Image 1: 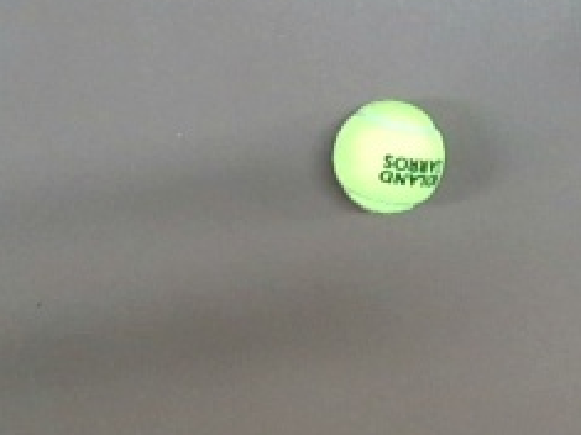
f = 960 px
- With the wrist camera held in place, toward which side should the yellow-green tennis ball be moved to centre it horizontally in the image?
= left
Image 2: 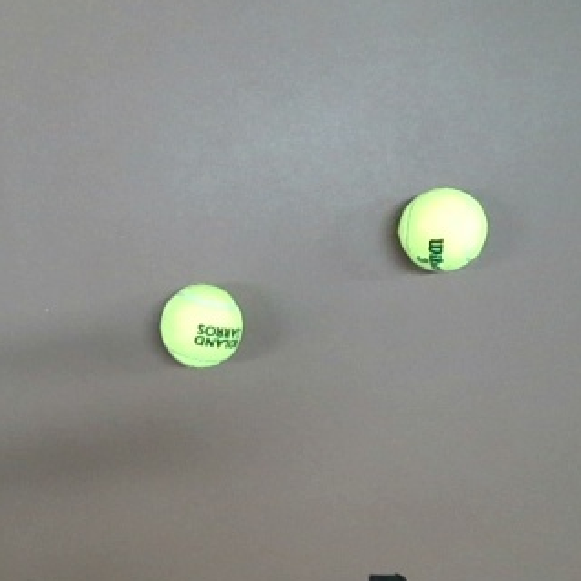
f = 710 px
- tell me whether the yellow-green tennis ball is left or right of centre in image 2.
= left
